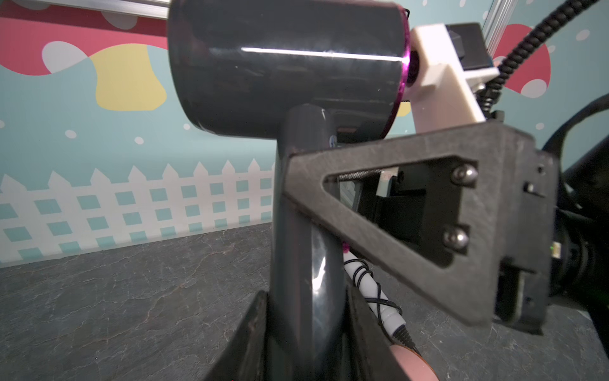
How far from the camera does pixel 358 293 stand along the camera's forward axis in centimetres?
8.2

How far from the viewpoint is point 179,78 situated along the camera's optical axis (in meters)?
0.084

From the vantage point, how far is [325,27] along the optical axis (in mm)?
86

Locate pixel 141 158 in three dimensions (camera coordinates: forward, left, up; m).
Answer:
(0.429, 0.335, 0.049)

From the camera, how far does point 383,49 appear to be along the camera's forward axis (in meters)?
0.086

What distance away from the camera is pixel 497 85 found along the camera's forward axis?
11.5 cm

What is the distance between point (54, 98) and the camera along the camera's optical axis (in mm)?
345

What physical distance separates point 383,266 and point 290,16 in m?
0.097

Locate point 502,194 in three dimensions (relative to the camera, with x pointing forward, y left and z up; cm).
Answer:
(6.6, -6.1, -0.3)

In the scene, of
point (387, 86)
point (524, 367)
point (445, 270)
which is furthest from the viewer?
point (524, 367)

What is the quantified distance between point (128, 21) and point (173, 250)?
39.7cm

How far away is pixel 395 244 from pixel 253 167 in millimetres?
488

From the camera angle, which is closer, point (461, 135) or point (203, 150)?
point (461, 135)

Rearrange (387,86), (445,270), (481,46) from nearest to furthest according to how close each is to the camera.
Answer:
(445,270)
(387,86)
(481,46)

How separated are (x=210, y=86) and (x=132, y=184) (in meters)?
0.487

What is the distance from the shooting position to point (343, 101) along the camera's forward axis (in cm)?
9.2

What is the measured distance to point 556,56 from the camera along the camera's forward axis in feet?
1.569

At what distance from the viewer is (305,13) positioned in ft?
0.282

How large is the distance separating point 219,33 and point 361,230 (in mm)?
88

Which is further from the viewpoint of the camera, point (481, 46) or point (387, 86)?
point (481, 46)

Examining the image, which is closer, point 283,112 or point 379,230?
point 379,230

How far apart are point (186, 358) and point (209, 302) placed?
81 millimetres

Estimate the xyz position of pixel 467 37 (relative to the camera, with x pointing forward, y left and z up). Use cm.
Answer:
(11.3, -8.5, 7.3)
